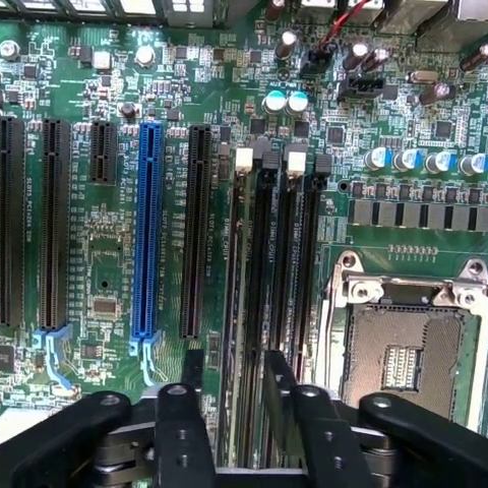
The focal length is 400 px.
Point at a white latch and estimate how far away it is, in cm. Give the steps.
Pixel: (245, 157)
Edges: (244, 147), (244, 174)
Size in the image = 174 - 147 = 27 px
Real size ~ 1.0 cm
Depth = focal length * real size / size in the image = 400 * 1.0 / 27 = 14.8 cm
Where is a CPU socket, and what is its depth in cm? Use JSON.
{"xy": [403, 347], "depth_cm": 17.8}
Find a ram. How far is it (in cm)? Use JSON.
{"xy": [240, 306], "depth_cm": 17.8}
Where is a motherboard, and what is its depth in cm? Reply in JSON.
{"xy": [114, 264], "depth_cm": 18.0}
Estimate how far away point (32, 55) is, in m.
0.17
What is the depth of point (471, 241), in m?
0.17
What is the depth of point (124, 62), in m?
0.17
